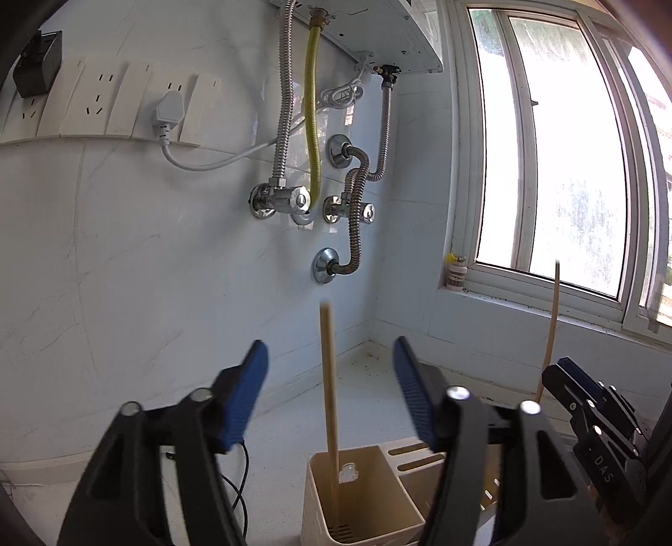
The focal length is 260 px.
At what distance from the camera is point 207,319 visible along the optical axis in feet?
0.98

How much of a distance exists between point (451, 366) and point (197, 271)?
1.824 ft

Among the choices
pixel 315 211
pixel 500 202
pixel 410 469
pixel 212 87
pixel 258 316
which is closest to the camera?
pixel 410 469

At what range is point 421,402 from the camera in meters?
0.08

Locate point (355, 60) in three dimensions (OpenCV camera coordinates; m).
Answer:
(0.047, -0.445, 0.374)

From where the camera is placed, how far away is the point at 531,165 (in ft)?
1.49

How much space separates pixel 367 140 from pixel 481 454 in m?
0.54

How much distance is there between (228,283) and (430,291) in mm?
436

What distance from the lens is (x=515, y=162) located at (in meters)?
0.48

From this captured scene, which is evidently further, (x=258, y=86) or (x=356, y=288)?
(x=356, y=288)

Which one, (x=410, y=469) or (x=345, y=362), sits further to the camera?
(x=345, y=362)

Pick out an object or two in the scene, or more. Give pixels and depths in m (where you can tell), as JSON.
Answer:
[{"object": "small bottle", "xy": [455, 273], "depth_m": 0.541}, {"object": "wooden chopstick", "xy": [329, 386]}, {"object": "cream utensil holder", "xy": [360, 500]}, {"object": "window", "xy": [558, 167]}]

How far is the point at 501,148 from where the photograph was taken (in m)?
0.49

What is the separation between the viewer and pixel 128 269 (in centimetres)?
20.7

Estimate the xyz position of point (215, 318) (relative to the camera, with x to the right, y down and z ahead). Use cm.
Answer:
(-15.2, 4.7, 30.8)

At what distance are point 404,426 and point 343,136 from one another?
526 millimetres

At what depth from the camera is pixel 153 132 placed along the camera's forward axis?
181 millimetres

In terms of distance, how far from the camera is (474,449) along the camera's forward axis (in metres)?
0.05
